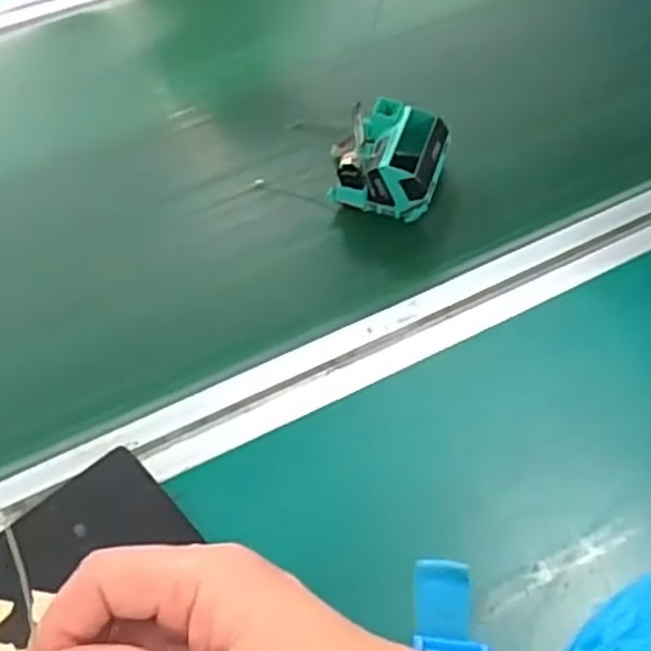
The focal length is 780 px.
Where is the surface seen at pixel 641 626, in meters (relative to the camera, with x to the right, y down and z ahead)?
(0.099, 0.095, 0.249)

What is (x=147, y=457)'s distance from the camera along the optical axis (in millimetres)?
384

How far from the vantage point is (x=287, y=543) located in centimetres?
39.4

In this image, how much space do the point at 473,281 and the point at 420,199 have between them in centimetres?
6.2

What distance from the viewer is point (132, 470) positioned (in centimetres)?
37.6

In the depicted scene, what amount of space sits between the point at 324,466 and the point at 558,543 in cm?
12.4

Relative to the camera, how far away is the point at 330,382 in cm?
42.0

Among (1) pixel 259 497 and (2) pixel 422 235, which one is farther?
(2) pixel 422 235

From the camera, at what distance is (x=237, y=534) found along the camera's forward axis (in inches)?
15.15

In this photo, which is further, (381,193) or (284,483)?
(381,193)

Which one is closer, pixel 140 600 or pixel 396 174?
pixel 140 600

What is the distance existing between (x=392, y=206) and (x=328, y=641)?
308 millimetres

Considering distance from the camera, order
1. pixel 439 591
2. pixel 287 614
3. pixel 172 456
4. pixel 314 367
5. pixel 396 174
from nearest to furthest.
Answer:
pixel 287 614 < pixel 439 591 < pixel 172 456 < pixel 314 367 < pixel 396 174

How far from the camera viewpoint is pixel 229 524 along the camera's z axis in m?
0.383

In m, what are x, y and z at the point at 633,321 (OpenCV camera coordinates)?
(0.174, -0.002, 0.448)

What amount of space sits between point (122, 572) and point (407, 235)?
302mm

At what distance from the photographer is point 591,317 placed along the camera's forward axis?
45.3 centimetres

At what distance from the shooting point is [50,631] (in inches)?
9.38

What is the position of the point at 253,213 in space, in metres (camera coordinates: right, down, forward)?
(-0.047, -0.073, 0.510)

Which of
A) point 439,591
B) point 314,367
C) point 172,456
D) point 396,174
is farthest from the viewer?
point 396,174

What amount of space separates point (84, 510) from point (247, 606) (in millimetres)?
161

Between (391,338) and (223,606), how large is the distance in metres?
0.228

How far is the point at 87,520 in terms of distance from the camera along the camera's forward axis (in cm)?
36.0
